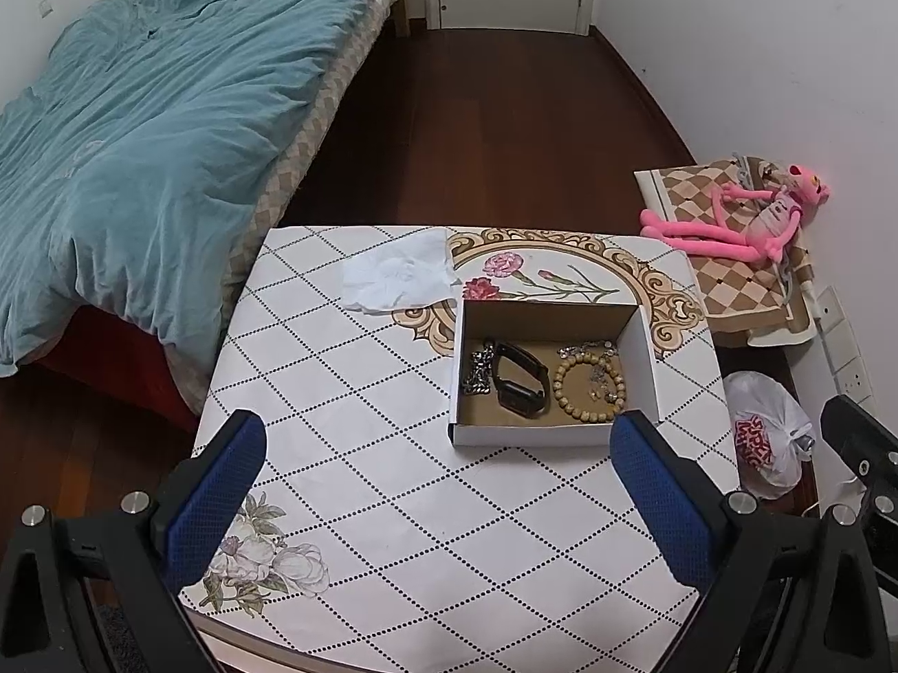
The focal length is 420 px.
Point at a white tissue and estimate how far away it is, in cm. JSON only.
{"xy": [407, 271], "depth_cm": 47.4}
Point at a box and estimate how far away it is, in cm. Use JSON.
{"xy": [541, 327], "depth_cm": 40.4}
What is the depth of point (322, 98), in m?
0.767
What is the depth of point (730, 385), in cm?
72.3
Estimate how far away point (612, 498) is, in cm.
32.6
